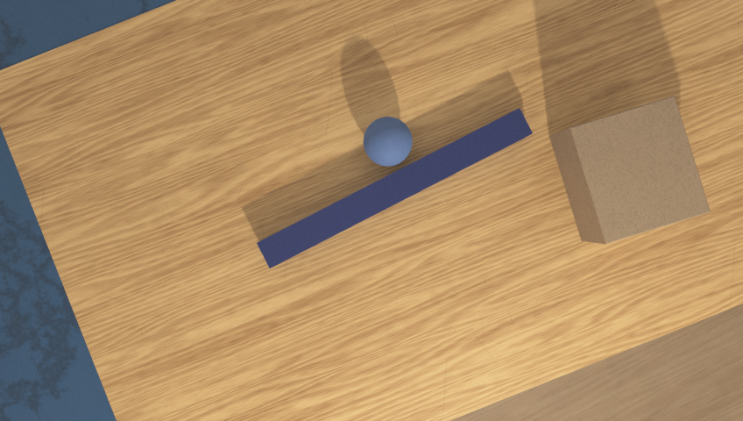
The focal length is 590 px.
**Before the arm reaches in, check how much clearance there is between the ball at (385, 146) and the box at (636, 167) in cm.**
~13cm

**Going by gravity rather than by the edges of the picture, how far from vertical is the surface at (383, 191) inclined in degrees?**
~90 deg

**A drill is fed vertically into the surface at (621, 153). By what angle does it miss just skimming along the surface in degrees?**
~90 deg

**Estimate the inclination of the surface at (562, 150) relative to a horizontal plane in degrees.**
~90 deg

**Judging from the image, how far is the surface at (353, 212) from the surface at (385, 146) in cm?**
~7cm

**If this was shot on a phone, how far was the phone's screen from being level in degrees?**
~0 deg

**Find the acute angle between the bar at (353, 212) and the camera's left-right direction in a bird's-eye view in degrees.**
~27 deg

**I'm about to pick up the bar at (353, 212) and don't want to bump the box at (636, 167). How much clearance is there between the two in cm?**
~2cm

